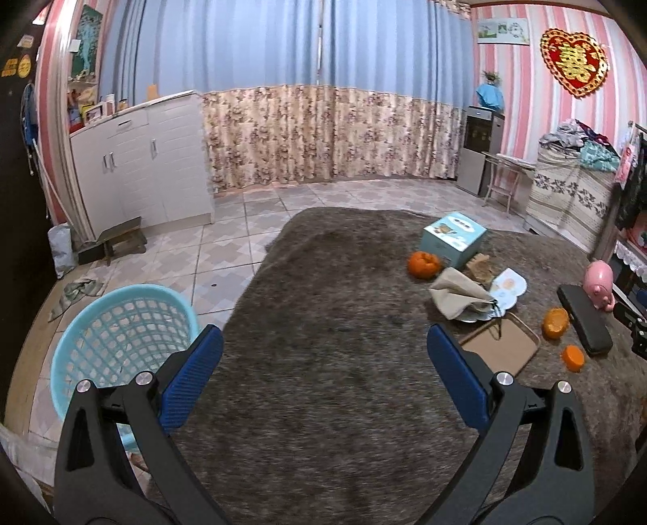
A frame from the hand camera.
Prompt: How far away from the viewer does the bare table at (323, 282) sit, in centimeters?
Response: 32.2 centimeters.

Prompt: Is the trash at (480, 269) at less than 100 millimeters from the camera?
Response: No.

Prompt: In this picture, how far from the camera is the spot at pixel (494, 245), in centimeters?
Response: 39.6 centimeters.

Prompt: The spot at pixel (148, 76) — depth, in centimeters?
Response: 119.5 centimeters.

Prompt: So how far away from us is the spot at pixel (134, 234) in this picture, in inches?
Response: 50.6 inches.

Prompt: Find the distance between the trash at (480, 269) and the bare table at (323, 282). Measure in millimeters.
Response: 214 millimeters.

